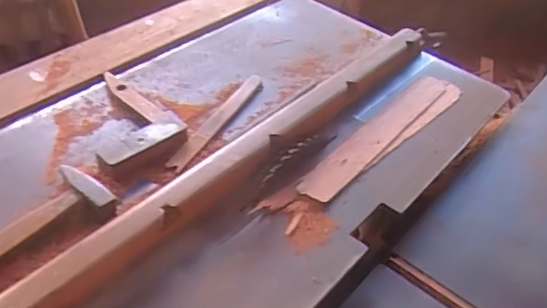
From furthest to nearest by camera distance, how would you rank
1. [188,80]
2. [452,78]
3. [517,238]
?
[452,78], [188,80], [517,238]

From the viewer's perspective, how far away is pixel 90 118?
2.696 feet

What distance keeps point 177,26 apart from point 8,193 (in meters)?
0.486

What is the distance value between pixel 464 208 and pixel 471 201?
2.7cm

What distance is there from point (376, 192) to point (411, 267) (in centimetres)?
11.1

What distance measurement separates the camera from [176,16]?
107.8 centimetres

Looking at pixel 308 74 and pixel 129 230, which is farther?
pixel 308 74

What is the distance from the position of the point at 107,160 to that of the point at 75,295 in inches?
8.02

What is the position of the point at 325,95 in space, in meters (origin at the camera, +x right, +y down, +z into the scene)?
(0.083, -0.094, 0.882)

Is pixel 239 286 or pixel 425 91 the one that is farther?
pixel 425 91

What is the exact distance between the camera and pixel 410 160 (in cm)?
83.0

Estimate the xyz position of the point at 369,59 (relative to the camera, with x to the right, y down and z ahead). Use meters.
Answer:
(0.170, -0.167, 0.974)

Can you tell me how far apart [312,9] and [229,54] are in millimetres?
255

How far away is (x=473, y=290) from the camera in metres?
0.724

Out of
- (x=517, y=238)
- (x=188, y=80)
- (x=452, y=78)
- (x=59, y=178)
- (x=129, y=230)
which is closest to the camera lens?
(x=129, y=230)

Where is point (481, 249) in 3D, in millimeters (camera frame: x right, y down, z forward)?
(294, 135, 781)

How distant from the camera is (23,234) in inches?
24.72

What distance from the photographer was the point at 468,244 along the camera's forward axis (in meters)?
0.783

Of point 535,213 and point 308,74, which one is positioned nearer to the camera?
point 535,213

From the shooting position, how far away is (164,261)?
0.635 metres

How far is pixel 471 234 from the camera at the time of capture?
801 millimetres

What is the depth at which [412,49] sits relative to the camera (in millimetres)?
1056

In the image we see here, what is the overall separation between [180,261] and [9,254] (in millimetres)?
186
